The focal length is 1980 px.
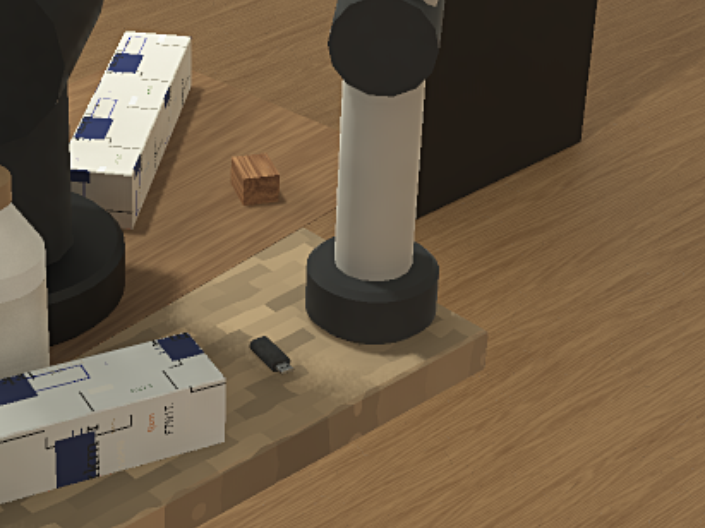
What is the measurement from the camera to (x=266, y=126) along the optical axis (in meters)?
1.348

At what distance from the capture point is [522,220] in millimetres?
2582

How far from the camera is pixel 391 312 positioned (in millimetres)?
1113

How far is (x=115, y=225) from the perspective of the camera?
1.158 m

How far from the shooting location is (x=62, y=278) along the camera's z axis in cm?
110.5

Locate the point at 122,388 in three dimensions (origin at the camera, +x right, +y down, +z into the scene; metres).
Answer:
(-0.117, 0.064, 1.006)

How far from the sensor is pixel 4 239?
3.240ft

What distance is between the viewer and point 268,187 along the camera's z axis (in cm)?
125.3

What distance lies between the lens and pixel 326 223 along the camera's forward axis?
2551 millimetres

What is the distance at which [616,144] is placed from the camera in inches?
109.13
